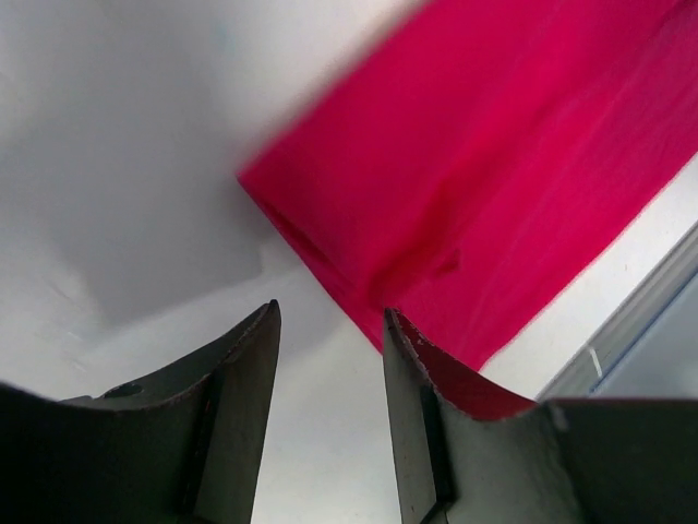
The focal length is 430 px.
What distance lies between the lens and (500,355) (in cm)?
29.4

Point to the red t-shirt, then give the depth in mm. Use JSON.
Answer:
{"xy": [469, 164], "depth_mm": 189}

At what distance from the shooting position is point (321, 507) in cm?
26.0

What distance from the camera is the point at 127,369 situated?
15.2 centimetres

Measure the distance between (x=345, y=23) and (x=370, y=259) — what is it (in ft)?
0.293

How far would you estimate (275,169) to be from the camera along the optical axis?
147 mm

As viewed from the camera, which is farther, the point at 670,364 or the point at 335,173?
the point at 670,364

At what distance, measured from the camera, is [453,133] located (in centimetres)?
17.8

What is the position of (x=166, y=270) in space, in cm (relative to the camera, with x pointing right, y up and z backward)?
(-6.1, -0.2, -14.4)

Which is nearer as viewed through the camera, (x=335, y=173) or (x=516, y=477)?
(x=516, y=477)

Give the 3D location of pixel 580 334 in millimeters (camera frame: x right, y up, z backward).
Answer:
(194, -58, -352)

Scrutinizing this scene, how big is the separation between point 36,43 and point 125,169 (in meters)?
0.035

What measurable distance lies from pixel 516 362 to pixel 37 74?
312 mm

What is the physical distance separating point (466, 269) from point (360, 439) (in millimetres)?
117

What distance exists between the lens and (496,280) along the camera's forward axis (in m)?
0.241

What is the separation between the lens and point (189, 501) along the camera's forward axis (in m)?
0.072

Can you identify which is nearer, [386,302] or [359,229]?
[359,229]

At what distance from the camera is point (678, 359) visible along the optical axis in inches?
20.95
